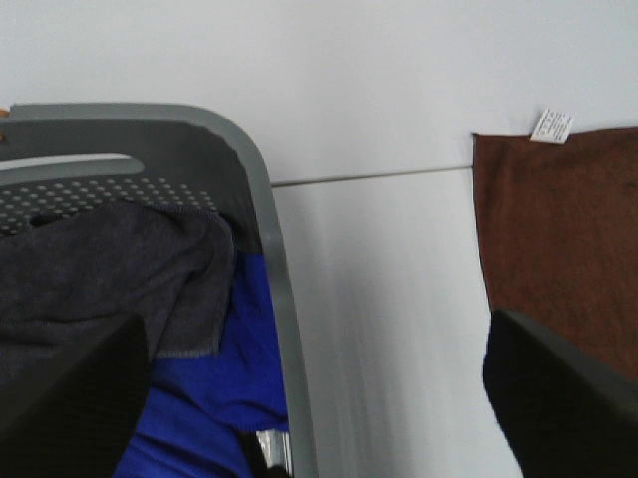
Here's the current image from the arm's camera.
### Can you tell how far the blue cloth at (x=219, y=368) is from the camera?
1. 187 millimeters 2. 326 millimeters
2

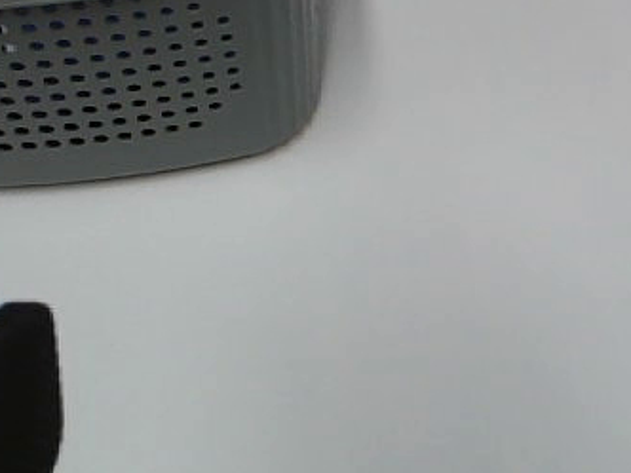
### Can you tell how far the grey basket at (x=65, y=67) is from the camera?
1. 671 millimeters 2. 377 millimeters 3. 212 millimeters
2

